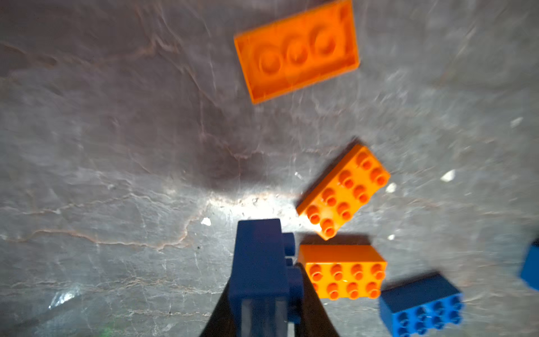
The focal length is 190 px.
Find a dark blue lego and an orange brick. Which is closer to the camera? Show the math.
Dark blue lego: pixel (420, 305), depth: about 16.1 cm
Orange brick: pixel (300, 50), depth: about 10.5 cm
Compare the depths: 10.5 < 16.1
Closer to the camera: orange brick
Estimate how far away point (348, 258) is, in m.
0.143
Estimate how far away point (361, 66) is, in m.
0.121
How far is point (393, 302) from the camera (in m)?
0.168
